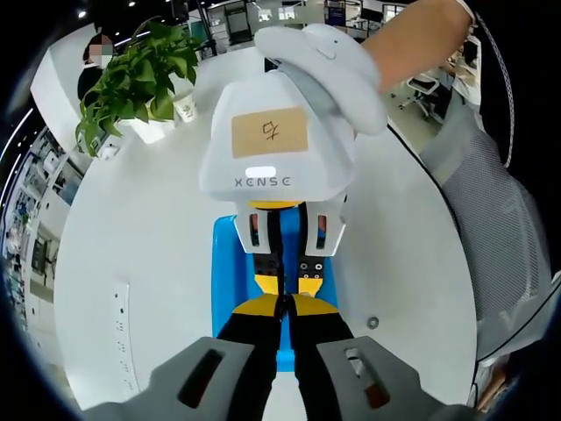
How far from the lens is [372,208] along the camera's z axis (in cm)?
24.9

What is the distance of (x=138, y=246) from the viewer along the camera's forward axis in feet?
0.84

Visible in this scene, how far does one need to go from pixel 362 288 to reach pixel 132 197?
47.1cm

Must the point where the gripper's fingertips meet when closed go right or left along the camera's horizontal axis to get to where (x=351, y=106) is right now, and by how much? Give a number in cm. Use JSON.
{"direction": "right", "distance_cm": 2.0}

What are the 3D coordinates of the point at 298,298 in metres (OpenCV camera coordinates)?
(0.009, 0.056, 0.109)

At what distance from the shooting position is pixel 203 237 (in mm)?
253

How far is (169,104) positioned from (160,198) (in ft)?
0.71

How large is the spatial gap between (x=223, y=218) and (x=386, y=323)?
23.5cm

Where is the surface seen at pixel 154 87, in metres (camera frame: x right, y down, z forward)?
(-0.284, -0.273, 0.262)

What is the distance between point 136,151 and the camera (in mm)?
414

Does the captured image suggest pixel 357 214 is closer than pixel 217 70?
Yes

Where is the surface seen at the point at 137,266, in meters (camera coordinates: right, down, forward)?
(-0.253, 0.095, 0.235)

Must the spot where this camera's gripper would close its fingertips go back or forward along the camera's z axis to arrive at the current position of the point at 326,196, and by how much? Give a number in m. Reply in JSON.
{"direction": "back", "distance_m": 0.053}

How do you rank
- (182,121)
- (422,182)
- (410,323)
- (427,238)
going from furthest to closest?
1. (182,121)
2. (422,182)
3. (427,238)
4. (410,323)

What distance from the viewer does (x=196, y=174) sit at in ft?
1.04

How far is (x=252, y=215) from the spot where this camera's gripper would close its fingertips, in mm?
68

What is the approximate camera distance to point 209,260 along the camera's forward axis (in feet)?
0.77

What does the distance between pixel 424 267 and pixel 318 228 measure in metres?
0.19

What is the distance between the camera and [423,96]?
1.46 meters

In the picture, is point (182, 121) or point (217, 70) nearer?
point (182, 121)

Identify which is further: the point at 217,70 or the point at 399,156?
the point at 217,70

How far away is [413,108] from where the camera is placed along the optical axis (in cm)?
161.0

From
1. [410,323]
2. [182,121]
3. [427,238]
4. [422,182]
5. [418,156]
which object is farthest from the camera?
[182,121]

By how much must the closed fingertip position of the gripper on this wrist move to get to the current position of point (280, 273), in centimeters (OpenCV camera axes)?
(-0.6, -0.6, 3.7)

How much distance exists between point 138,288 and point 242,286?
194mm

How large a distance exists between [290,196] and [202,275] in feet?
0.71

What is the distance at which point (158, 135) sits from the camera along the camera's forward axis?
16.00 inches
